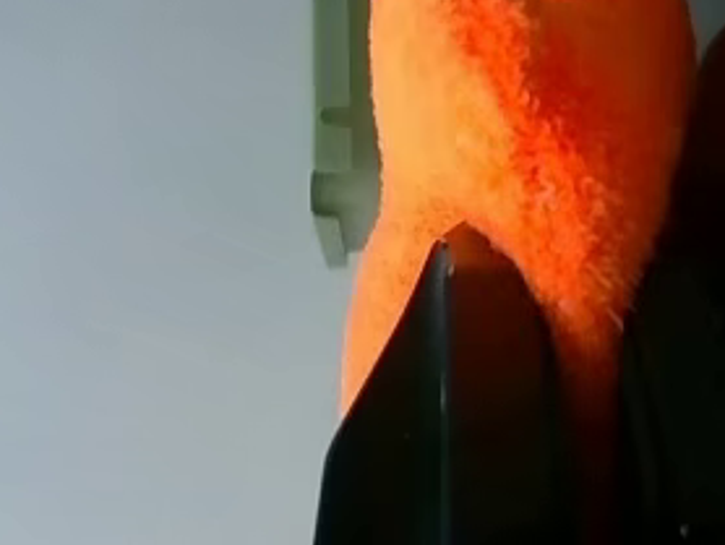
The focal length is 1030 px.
**For the point at (155, 488) and the point at (606, 207), which is farther from the camera? Answer in a sentence.**
I think the point at (155, 488).

**From where the camera is, is the point at (608, 397) the more distant one compared to the point at (110, 517)?**
No.

**Give me the range from the camera to the point at (400, 155). Tell me briefly.**
Maybe 3.3 in.

**Now find how far the point at (608, 397) is from the point at (402, 157). Tell me briefly.**
Somewhere around 1.1 in.

**Estimate the camera's range to the point at (415, 316). Tell me briefly.**
Close to 2.8 in.

**Looking at this photo, what's the depth of the point at (402, 157)? Tell me briefly.**
Roughly 3.3 in from the viewpoint.

